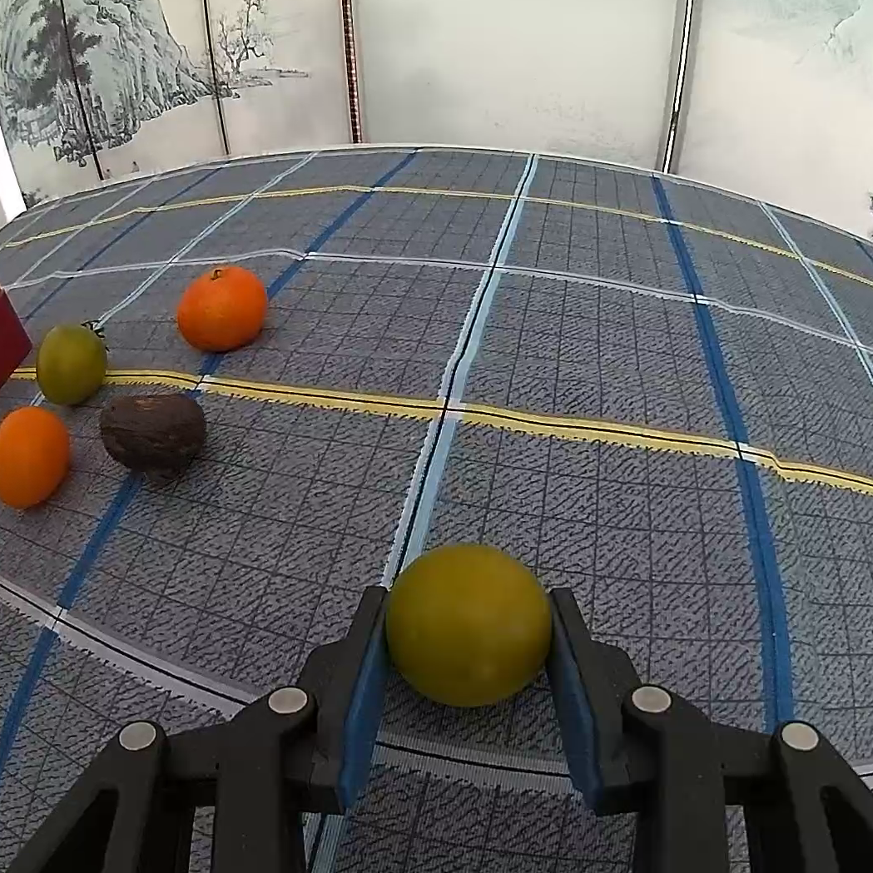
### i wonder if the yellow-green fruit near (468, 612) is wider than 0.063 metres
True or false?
false

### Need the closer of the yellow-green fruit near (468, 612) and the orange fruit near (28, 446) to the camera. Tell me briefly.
Looks like the yellow-green fruit.

